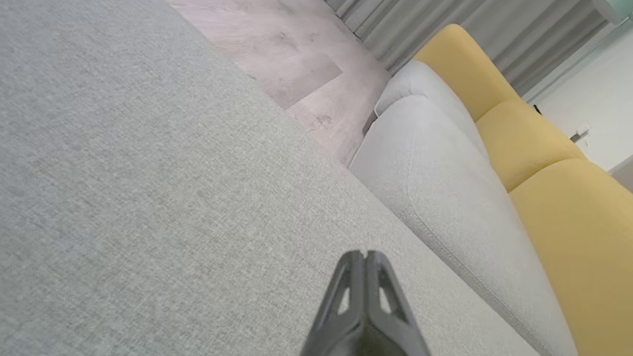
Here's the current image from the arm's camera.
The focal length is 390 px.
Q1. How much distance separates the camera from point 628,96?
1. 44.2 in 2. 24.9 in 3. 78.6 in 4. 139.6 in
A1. 3

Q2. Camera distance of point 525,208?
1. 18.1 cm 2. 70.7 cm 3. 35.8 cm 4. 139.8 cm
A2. 4

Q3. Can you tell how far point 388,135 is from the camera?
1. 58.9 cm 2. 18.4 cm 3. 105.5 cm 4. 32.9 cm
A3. 3

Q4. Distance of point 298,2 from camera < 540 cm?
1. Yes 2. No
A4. 1

